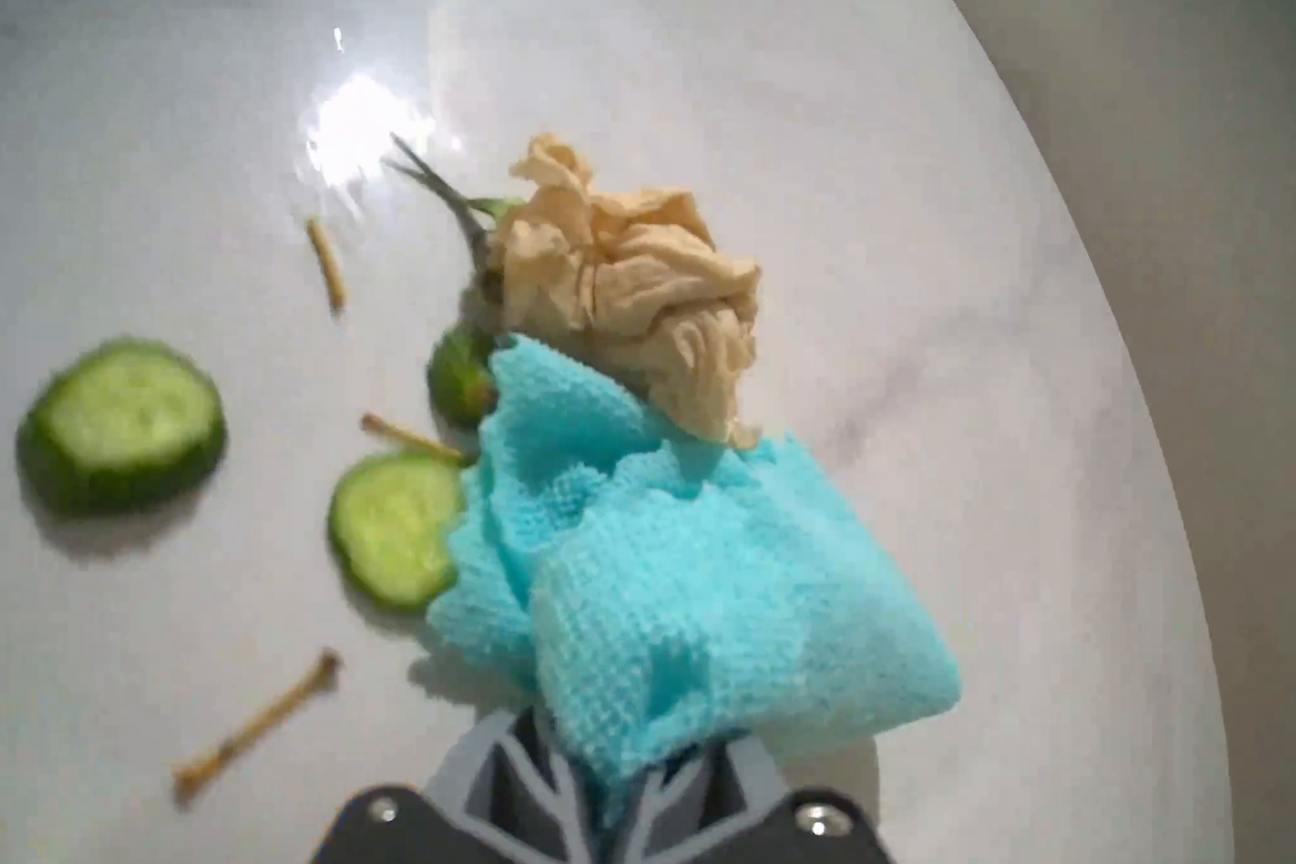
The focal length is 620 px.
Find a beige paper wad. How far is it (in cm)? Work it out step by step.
Position in the image: (637, 273)
Opposite edges: (505, 208), (756, 350)
Size in the image = sqrt((756 - 505)**2 + (350 - 208)**2) = 288 px
Actual size ~ 5.6 cm
Depth = focal length * actual size / size in the image = 620 * 5.6 / 288 = 12.1 cm
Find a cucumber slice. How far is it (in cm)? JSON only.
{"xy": [393, 528], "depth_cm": 10.1}
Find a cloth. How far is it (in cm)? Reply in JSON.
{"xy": [688, 596], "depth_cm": 9.0}
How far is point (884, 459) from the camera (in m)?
0.201
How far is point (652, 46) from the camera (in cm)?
19.7
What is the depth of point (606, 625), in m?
0.085
